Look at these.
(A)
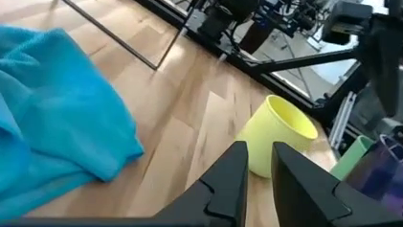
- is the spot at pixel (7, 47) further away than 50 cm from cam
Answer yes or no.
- no
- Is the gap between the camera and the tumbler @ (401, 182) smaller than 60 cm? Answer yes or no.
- yes
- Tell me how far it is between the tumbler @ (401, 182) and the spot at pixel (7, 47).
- around 39.9 cm
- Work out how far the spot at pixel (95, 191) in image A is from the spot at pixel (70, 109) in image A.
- around 7.6 cm
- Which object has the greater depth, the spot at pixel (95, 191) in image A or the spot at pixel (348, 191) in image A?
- the spot at pixel (95, 191) in image A
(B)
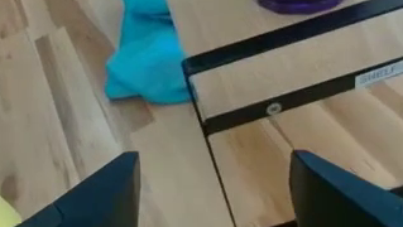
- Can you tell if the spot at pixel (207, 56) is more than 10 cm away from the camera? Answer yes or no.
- yes
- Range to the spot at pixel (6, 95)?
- around 47.8 cm
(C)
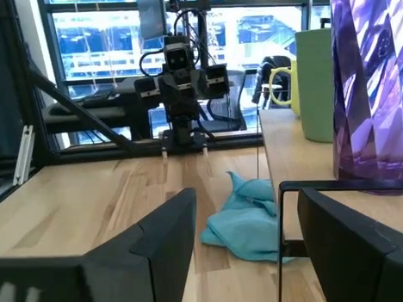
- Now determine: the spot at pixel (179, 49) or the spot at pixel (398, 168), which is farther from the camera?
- the spot at pixel (179, 49)
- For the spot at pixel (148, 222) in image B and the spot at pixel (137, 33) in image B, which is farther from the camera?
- the spot at pixel (137, 33) in image B
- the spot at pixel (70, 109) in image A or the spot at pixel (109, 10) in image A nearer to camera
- the spot at pixel (70, 109) in image A
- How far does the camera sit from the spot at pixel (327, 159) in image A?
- around 62.8 cm
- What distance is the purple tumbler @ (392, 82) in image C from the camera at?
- around 16.4 cm
